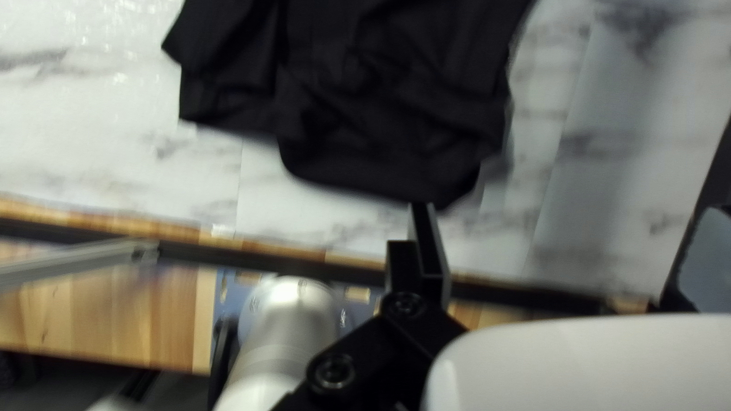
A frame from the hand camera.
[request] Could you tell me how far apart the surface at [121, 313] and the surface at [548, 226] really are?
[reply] 47 centimetres
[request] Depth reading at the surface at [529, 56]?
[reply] 45 centimetres
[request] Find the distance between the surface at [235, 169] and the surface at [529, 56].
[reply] 30 centimetres
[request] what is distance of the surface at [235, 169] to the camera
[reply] 47 centimetres
